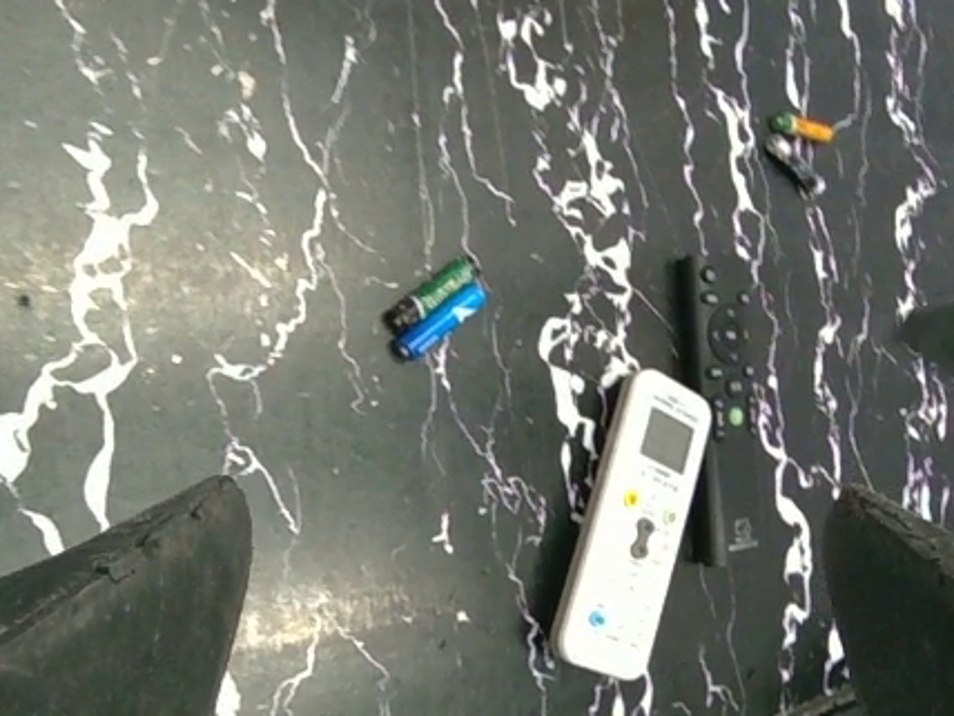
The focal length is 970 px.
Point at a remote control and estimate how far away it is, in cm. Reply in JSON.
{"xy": [627, 534], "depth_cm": 41.7}
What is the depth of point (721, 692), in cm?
48.2
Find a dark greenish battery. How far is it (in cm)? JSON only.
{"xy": [464, 268], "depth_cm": 38.9}
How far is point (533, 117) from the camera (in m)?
0.423
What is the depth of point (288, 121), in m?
0.353
